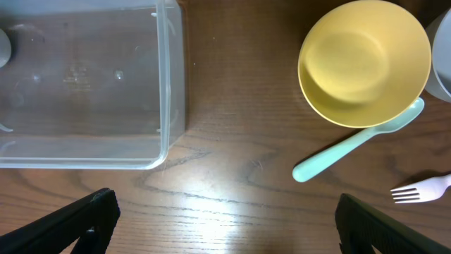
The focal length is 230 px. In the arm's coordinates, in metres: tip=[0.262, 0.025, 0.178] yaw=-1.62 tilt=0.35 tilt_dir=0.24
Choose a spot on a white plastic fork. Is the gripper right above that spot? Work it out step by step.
White plastic fork: at (425, 190)
Spot straight below the gripper: (240, 140)
Offset right in the image ~ 0.211 m
Offset up in the image ~ -0.053 m
Image right, in the arm's axes = (cos(yaw), sin(yaw)) = (cos(-1.62), sin(-1.62)) = (-0.049, -0.999)
Image up, in the arm's axes = (-sin(yaw), cos(yaw)) = (0.999, -0.049)
Move = offset right * image right + offset up * image up = 0.211 * (-0.049, -0.999) + (-0.053) * (0.999, -0.049) = (-0.063, -0.208) m
Goal = tip + move = (0.262, 0.025) + (-0.063, -0.208) = (0.199, -0.183) m
Length of the move = sqrt((-0.063)**2 + (-0.208)**2) = 0.217 m
Lined up (within 0.02 m)? 0.217 >= 0.02, so no
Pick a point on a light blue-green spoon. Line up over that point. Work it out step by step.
Light blue-green spoon: at (320, 161)
Spot straight below the gripper: (240, 140)
Offset right in the image ~ 0.095 m
Offset up in the image ~ -0.023 m
Image right, in the arm's axes = (cos(yaw), sin(yaw)) = (cos(-1.62), sin(-1.62)) = (-0.049, -0.999)
Image up, in the arm's axes = (-sin(yaw), cos(yaw)) = (0.999, -0.049)
Move = offset right * image right + offset up * image up = 0.095 * (-0.049, -0.999) + (-0.023) * (0.999, -0.049) = (-0.028, -0.094) m
Goal = tip + move = (0.262, 0.025) + (-0.028, -0.094) = (0.234, -0.069) m
Length of the move = sqrt((-0.028)**2 + (-0.094)**2) = 0.098 m
Already lined up (within 0.02 m)? 0.098 >= 0.02, so no
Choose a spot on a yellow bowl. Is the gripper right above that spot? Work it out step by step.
Yellow bowl: at (363, 64)
Spot straight below the gripper: (240, 140)
Offset right in the image ~ 0.138 m
Offset up in the image ~ 0.090 m
Image right, in the arm's axes = (cos(yaw), sin(yaw)) = (cos(-1.62), sin(-1.62)) = (-0.049, -0.999)
Image up, in the arm's axes = (-sin(yaw), cos(yaw)) = (0.999, -0.049)
Move = offset right * image right + offset up * image up = 0.138 * (-0.049, -0.999) + 0.090 * (0.999, -0.049) = (0.083, -0.142) m
Goal = tip + move = (0.262, 0.025) + (0.083, -0.142) = (0.345, -0.117) m
Length of the move = sqrt(0.083**2 + (-0.142)**2) = 0.164 m
Lined up (within 0.02 m)? 0.164 >= 0.02, so no
